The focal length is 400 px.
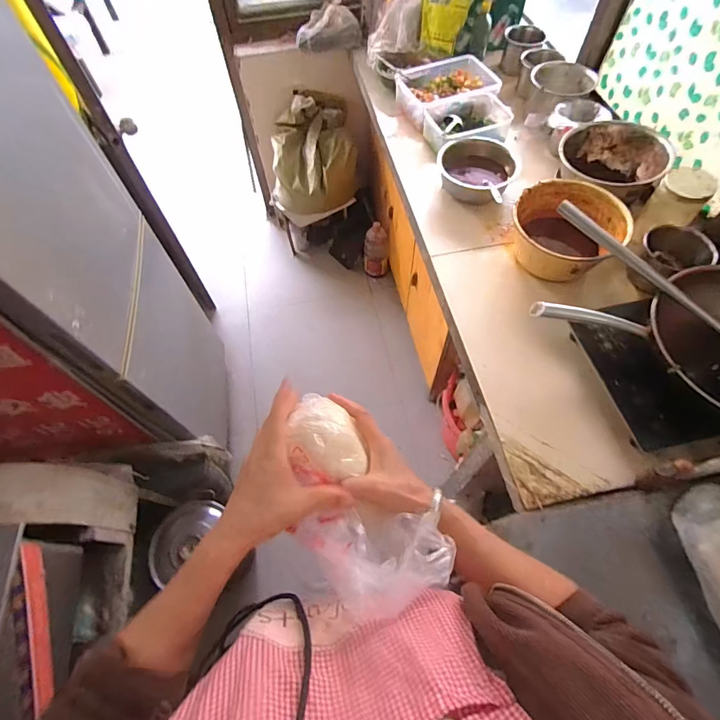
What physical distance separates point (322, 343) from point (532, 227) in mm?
1158

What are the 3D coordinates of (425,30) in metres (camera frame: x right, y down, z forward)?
(0.232, -1.165, 1.404)

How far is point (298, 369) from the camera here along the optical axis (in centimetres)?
190.3

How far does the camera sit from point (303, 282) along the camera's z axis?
208.8 cm

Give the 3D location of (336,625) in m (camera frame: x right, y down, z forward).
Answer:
(-0.021, 0.231, 0.345)

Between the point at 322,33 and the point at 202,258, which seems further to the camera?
the point at 202,258

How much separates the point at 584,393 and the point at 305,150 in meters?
1.500

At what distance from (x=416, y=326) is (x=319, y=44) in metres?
1.180

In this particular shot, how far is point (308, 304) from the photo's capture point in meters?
2.016

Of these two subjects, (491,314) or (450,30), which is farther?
(450,30)

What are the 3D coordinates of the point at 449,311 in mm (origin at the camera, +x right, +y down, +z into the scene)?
(209, -113, 926)

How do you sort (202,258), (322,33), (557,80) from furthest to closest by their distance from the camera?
1. (202,258)
2. (322,33)
3. (557,80)

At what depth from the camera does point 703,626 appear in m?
0.605

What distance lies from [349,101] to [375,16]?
33.9 cm

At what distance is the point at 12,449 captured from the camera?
1047 mm

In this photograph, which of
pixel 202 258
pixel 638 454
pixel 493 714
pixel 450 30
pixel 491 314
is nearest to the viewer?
pixel 493 714

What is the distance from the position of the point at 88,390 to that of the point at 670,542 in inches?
47.03

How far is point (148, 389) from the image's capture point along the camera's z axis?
104.2 cm

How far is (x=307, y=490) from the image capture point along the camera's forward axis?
0.410 m

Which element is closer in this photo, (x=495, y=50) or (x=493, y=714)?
(x=493, y=714)

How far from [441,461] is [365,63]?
1.501 metres

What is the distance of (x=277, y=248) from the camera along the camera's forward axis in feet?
7.120

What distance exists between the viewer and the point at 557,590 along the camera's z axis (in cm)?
40.0
